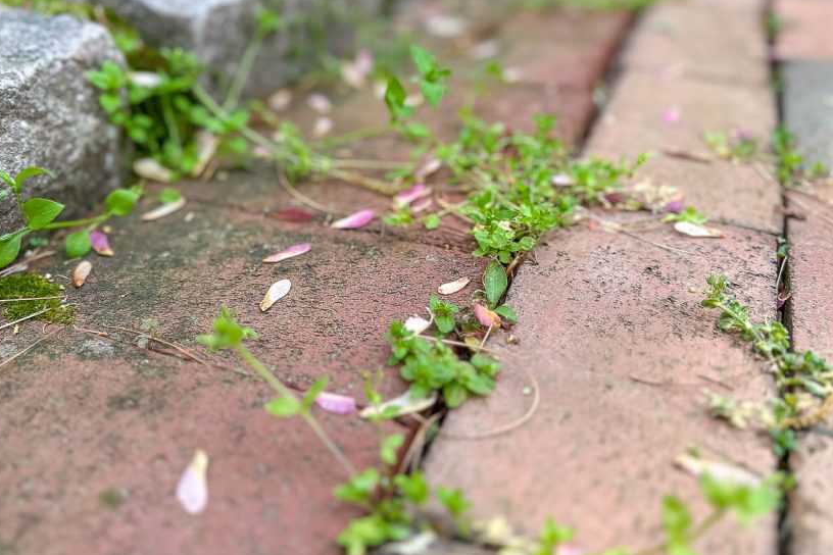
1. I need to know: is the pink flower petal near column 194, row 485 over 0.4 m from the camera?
No.
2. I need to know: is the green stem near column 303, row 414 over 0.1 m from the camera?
Yes.
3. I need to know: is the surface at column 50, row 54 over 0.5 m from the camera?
No.
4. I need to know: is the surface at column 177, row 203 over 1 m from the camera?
No.
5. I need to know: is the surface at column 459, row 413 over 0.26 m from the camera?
Yes.
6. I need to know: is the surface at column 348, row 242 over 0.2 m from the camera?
Yes.
